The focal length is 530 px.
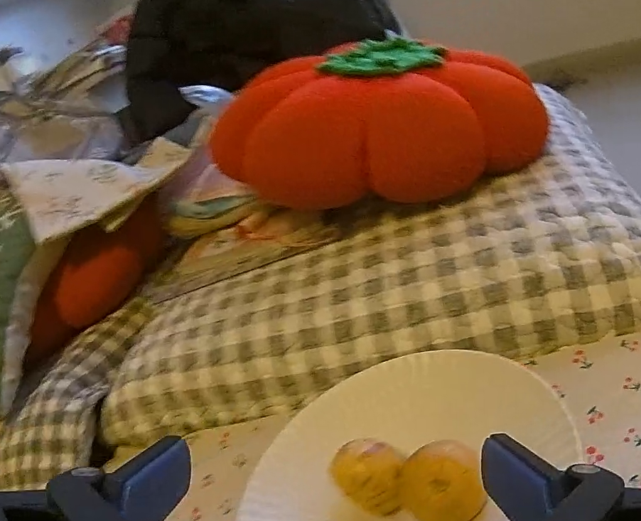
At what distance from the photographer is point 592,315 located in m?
0.346

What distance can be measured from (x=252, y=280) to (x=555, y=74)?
1.995 meters

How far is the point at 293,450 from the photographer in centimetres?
35.0

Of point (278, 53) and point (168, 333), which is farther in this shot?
point (278, 53)

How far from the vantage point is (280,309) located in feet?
1.518

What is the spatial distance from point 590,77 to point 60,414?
7.076ft

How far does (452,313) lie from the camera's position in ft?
1.268

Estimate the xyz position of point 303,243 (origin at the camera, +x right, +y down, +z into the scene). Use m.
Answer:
(-0.018, -0.018, 0.545)

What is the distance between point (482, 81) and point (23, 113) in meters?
1.016

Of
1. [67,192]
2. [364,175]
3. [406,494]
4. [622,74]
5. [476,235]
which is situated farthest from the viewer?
[622,74]

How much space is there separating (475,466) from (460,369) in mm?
84

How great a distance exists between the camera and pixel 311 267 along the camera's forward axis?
49.9cm

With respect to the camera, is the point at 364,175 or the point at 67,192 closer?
the point at 364,175

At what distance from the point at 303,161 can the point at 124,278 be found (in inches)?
13.08

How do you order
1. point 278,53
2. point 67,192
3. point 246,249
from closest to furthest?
point 246,249 < point 67,192 < point 278,53

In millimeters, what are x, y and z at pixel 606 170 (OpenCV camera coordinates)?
(277, -95, 459)

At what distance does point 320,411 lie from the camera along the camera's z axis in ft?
1.201

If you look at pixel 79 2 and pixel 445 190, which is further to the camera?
pixel 79 2

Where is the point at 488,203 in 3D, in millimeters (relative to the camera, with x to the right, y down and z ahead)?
(149, -53, 455)

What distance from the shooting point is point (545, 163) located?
1.589 ft

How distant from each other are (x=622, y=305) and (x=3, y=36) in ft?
6.298

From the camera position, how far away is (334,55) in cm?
59.2

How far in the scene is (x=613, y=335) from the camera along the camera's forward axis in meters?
0.342
